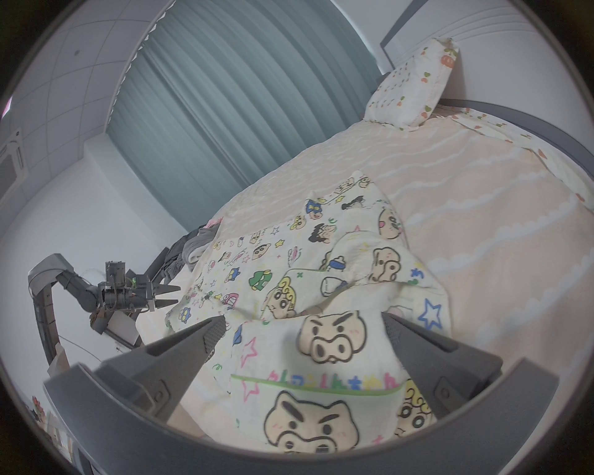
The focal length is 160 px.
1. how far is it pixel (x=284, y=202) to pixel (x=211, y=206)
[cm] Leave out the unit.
189
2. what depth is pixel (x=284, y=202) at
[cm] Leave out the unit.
52
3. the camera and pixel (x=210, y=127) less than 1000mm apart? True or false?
False
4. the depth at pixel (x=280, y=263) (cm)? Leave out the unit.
28
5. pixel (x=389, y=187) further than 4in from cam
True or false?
True
